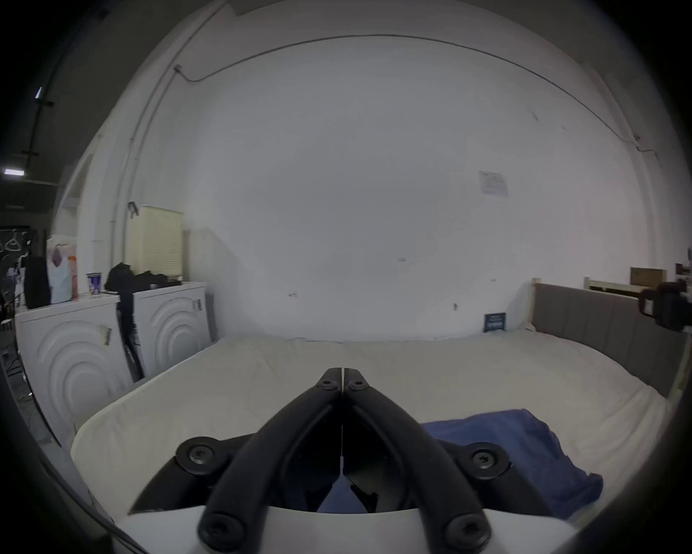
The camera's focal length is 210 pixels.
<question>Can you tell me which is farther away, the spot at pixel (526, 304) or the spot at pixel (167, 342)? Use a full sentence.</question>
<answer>Between the spot at pixel (526, 304) and the spot at pixel (167, 342), the one lying at greater depth is the spot at pixel (526, 304).</answer>
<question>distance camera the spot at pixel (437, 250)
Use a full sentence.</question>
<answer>Relative to the camera, the spot at pixel (437, 250) sits at a depth of 1132 millimeters.</answer>
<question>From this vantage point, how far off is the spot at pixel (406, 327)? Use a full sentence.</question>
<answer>The camera is separated from the spot at pixel (406, 327) by 1166 millimeters.</answer>
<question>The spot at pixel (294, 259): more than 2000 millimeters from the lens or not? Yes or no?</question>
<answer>No.</answer>
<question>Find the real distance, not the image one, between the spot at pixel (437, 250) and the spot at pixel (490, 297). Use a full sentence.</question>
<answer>A straight line from the spot at pixel (437, 250) to the spot at pixel (490, 297) would be 476 millimeters long.</answer>
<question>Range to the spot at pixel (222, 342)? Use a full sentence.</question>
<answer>The spot at pixel (222, 342) is at a depth of 1011 millimeters.</answer>
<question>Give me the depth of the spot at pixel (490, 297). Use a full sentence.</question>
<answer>The camera sees the spot at pixel (490, 297) at a depth of 1111 millimeters.</answer>
